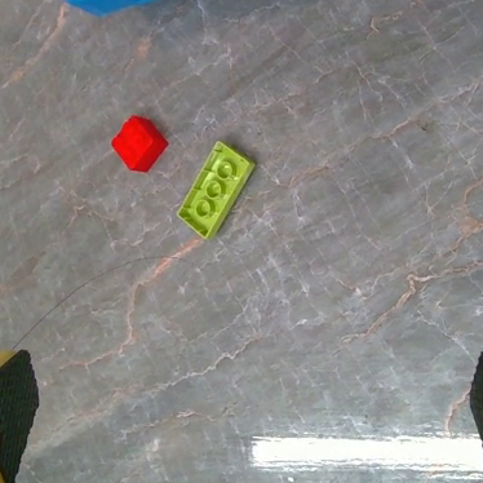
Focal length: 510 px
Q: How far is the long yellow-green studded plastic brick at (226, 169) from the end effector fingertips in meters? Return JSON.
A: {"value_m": 0.271}
